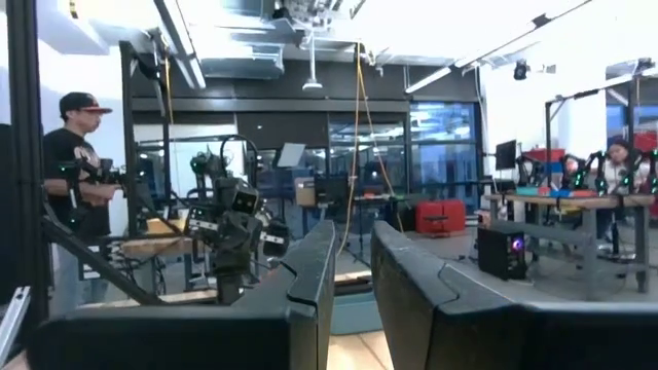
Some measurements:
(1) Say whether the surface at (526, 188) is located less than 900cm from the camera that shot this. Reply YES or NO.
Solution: YES
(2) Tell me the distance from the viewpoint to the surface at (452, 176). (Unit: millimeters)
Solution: 5347mm
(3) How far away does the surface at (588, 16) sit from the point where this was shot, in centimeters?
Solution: 427.8cm
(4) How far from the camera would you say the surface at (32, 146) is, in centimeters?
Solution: 66.2cm
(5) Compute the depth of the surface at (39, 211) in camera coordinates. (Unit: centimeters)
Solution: 65.7cm
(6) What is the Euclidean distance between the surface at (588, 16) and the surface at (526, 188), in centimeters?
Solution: 245.2cm
